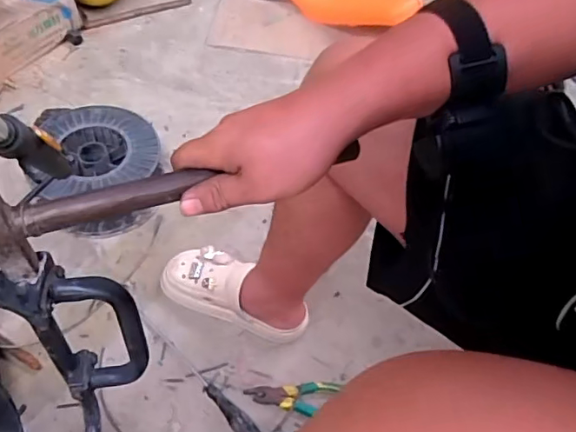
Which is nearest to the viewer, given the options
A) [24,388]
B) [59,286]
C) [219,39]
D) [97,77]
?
[59,286]

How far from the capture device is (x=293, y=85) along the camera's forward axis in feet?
4.558

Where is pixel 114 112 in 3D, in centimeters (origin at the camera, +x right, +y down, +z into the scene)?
(-37.4, -22.2, 107.8)

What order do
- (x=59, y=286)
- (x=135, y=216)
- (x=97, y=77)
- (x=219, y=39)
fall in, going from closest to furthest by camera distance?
(x=59, y=286), (x=135, y=216), (x=97, y=77), (x=219, y=39)

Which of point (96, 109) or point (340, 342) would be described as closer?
point (340, 342)

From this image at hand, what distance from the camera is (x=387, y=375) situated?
16.8 cm

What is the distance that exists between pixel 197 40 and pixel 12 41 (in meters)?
0.527

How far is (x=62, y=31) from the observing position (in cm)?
141.3

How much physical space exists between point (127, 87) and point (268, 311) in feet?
2.543

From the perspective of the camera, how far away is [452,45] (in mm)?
340

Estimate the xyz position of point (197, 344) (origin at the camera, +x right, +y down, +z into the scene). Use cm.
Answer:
(-16.1, 22.7, 90.0)

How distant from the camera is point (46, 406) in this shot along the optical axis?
0.805 m

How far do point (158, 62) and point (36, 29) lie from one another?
34.1 cm

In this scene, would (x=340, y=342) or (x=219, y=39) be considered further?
(x=219, y=39)

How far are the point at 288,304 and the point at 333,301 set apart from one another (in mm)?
173

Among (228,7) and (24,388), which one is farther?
(228,7)

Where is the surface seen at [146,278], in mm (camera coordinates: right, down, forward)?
(-278, 122, 985)

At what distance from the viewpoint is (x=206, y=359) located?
88.6cm

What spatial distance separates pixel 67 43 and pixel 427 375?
151.7 centimetres

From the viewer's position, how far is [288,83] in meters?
1.384

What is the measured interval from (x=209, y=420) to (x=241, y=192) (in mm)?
594

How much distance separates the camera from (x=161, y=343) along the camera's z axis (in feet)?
2.936

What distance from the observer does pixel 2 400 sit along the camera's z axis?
49.8cm
